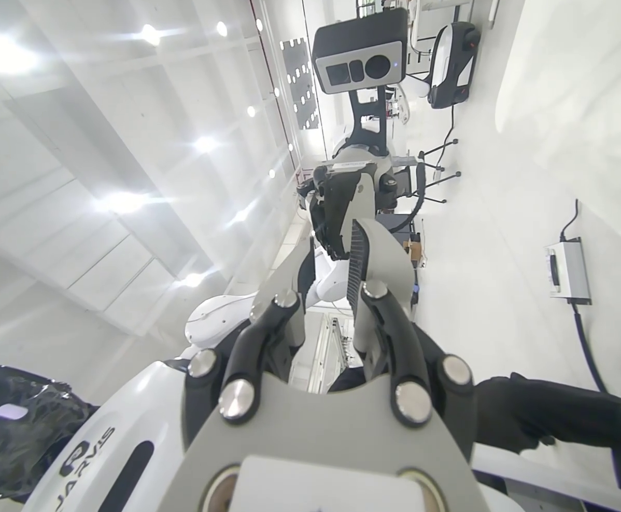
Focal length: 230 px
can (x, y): no can in view
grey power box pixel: (566, 271)
